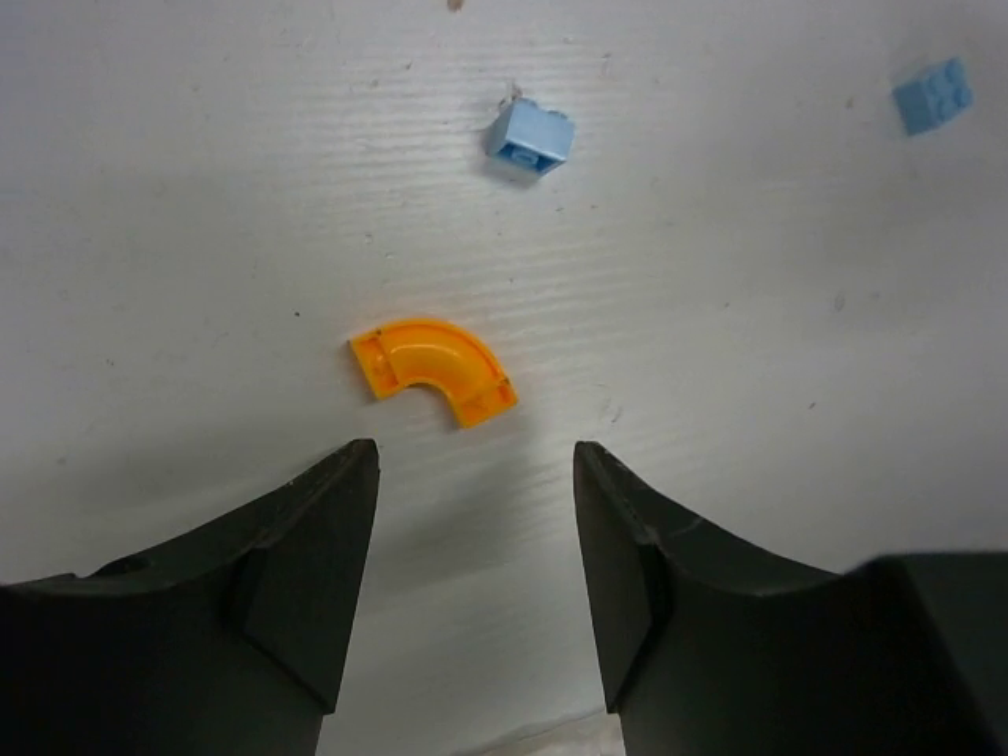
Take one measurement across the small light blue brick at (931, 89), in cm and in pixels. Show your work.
Actual size ~ 1.7 cm
Edge pixels: (924, 70), (944, 123)
Size in the image = sqrt((944 - 924)**2 + (123 - 70)**2) = 57 px
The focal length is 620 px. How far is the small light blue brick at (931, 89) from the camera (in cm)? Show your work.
Distance from the camera = focal length * actual size / size in the image = 620 * 1.7 / 57 = 18.5 cm
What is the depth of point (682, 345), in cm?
17.9
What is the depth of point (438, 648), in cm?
16.8
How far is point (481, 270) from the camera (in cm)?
15.9
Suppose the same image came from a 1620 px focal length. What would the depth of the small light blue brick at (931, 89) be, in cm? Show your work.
Distance from the camera = focal length * actual size / size in the image = 1620 * 1.7 / 57 = 48.3 cm
